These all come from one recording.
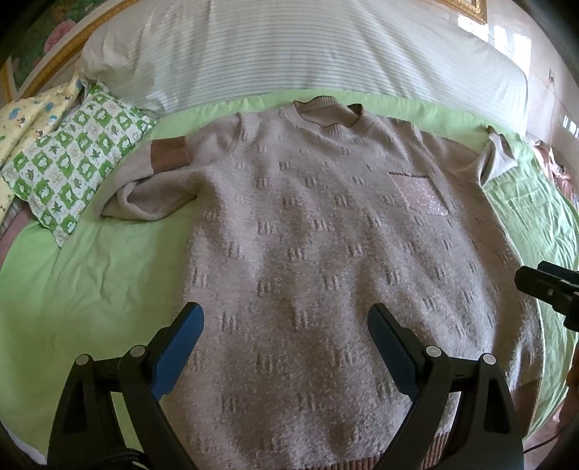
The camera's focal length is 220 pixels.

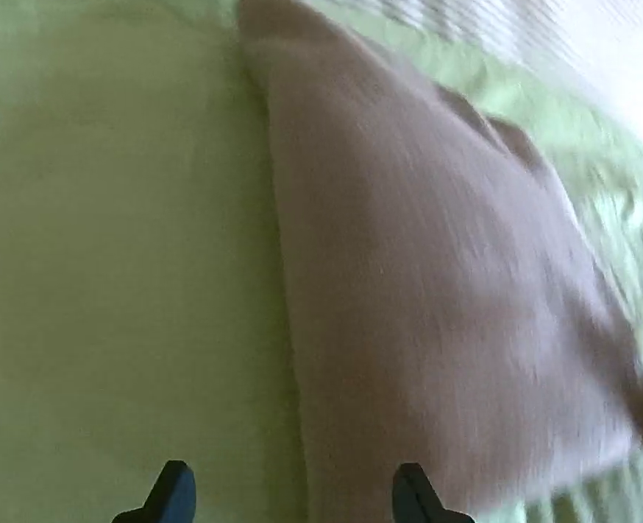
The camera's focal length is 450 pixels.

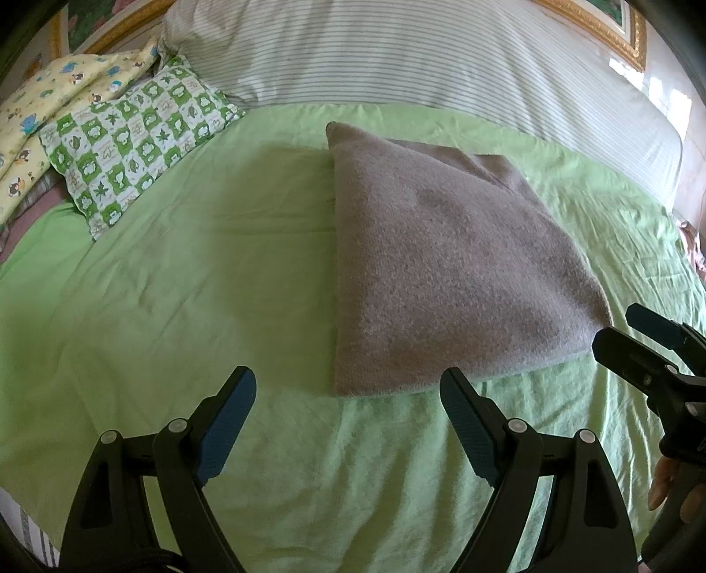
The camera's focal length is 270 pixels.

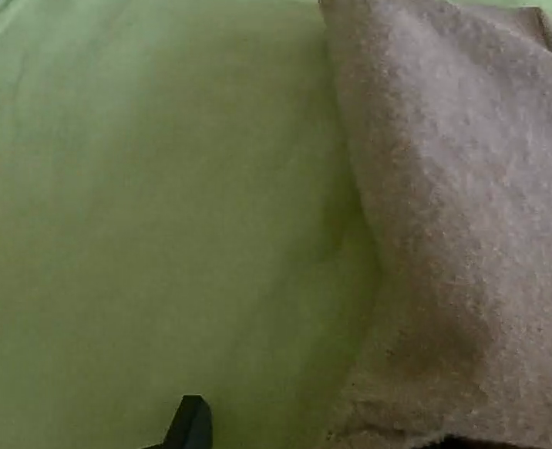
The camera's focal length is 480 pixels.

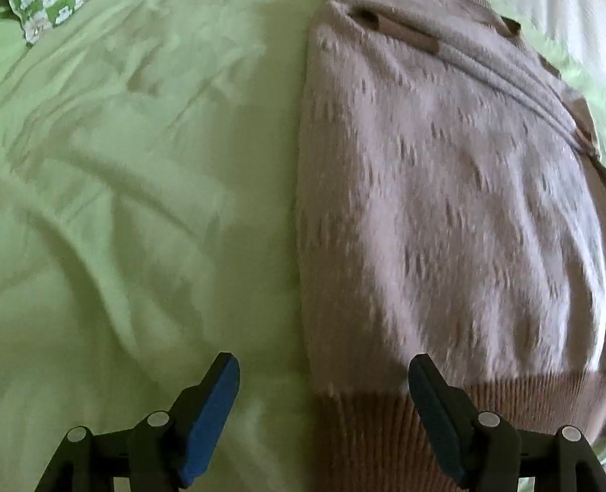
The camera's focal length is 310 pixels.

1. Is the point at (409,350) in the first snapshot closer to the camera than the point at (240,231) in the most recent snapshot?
yes
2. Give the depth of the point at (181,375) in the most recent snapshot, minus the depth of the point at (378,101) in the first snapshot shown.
-300 mm
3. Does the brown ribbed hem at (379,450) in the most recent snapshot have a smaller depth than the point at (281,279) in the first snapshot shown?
yes
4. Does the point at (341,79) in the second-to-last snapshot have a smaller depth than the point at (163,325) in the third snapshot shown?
yes
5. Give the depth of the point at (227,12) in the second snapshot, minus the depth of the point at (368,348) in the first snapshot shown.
127 mm
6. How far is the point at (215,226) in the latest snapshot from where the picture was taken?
approximately 149 mm
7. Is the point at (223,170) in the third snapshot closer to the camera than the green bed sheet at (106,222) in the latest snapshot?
no
